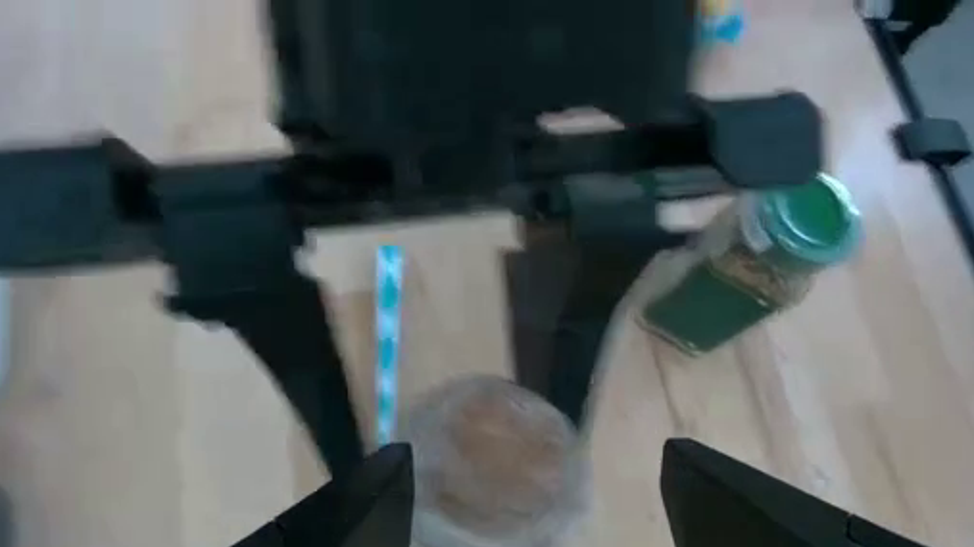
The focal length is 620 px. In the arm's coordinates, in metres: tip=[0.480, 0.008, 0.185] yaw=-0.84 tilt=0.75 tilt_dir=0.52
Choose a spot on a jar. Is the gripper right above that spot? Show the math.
Jar: at (481, 482)
Where the gripper would land: (525, 465)
Gap right in the picture ≈ -0.008 m
Gap up in the picture ≈ -0.003 m
Picture right, in the arm's axes = (cos(yaw), sin(yaw)) = (cos(-0.84), sin(-0.84)) = (0.667, -0.745)
Picture up, in the arm's axes = (-sin(yaw), cos(yaw)) = (0.745, 0.667)
Move = gap right × picture right + gap up × picture up = -0.008 × (0.667, -0.745) + (-0.003) × (0.745, 0.667) = (-0.008, 0.004) m
Goal = tip + move = (0.480, 0.008) + (-0.008, 0.004) = (0.472, 0.012) m
Distance to move = √((-0.008)² + 0.004²) = 0.009 m
Lined up (within 0.02 m)? 0.009 < 0.02, so yes
